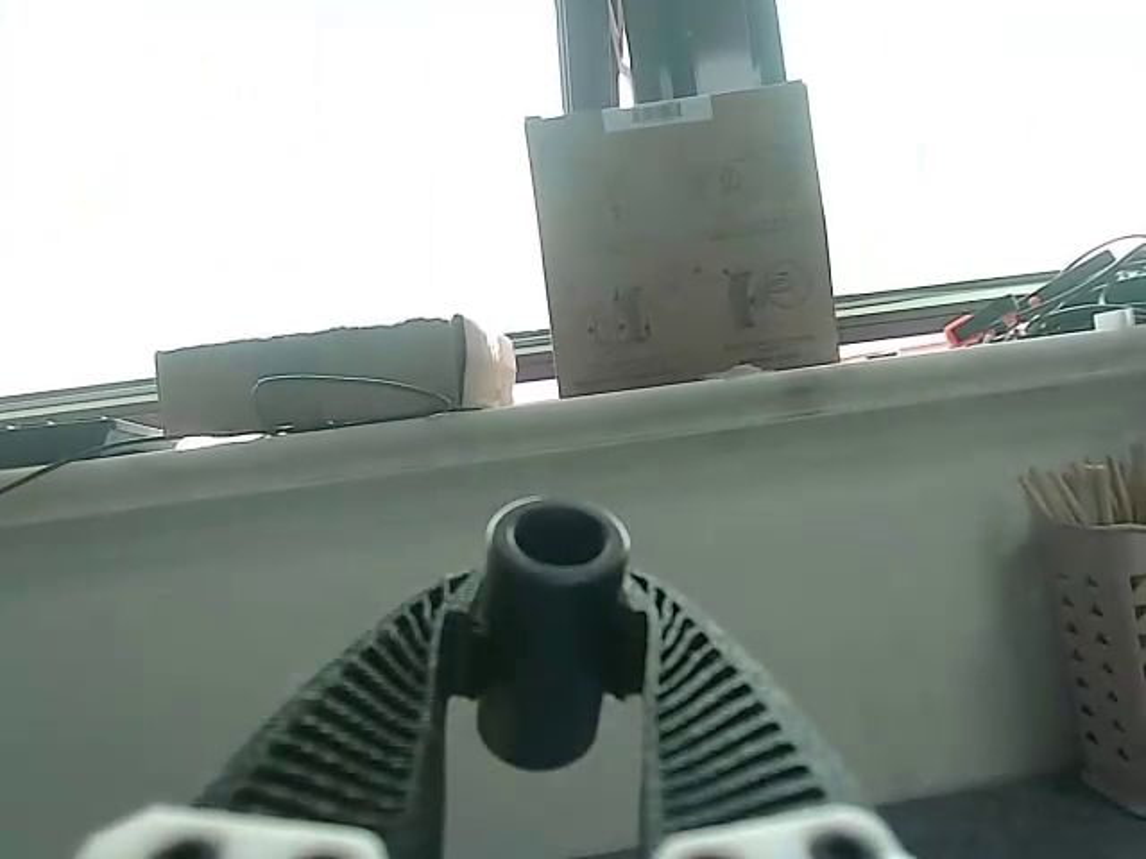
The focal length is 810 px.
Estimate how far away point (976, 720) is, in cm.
49.2
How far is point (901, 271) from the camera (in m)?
0.797
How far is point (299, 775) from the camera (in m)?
0.080
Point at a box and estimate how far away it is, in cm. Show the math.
Pixel: (683, 210)
Edge pixels: (543, 257), (822, 220)
Size in pixels = √((822 - 543)² + (257 - 220)²) = 281 px
Actual size ≈ 18.2 cm
Distance from the camera = focal length × actual size / size in pixels = 810 × 18.2 / 281 = 52.5 cm
